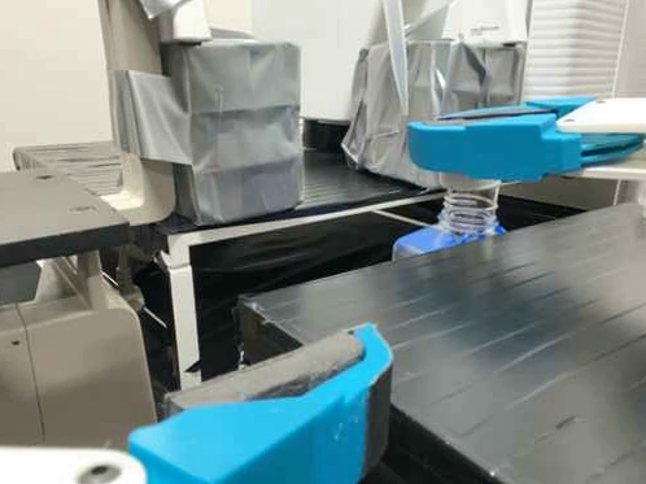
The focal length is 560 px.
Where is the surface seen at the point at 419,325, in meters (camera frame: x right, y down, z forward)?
(0.039, 0.034, 0.231)

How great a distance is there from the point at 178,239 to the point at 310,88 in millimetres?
338

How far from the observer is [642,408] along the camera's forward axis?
6.97 inches

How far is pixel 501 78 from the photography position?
0.46 metres

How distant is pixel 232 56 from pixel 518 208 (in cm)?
48.3

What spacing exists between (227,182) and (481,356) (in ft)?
0.70

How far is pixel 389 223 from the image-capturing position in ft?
2.82

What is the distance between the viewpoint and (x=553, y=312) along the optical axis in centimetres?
24.3

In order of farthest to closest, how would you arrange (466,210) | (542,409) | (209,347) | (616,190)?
(616,190)
(209,347)
(466,210)
(542,409)

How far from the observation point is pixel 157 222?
0.37 metres

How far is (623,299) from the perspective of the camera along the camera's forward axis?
257 mm

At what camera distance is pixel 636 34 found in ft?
1.89

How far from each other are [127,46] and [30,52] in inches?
24.28

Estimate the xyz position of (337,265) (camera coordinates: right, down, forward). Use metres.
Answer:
(0.019, 0.031, 0.739)

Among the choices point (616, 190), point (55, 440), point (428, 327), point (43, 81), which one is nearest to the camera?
point (428, 327)

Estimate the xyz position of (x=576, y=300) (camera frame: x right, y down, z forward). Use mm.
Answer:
(112, 26, 255)

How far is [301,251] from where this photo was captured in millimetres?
753

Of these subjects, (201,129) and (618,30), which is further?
(618,30)

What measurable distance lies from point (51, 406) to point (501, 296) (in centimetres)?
25.3

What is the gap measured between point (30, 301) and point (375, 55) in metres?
0.34

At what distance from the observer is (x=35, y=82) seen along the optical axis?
85.0 cm

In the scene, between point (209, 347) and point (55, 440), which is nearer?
point (55, 440)

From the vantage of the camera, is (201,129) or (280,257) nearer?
(201,129)
